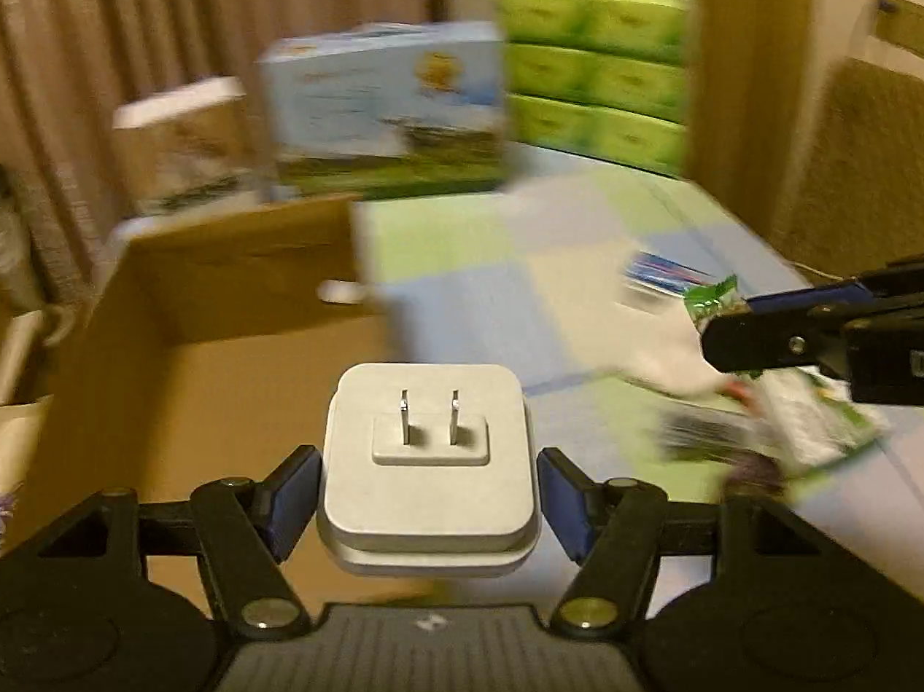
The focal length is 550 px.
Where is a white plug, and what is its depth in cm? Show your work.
Position in the image: (426, 449)
Edge pixels: (324, 469), (532, 469)
Apparent size = 532 - 324 = 208 px
True size: about 5.2 cm
Distance from the camera = focal length * true size / apparent size = 550 * 5.2 / 208 = 13.8 cm
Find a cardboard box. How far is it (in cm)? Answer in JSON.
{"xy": [378, 110], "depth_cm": 60.5}
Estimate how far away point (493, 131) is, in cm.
62.5
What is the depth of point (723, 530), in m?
0.075
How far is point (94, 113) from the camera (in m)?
1.270
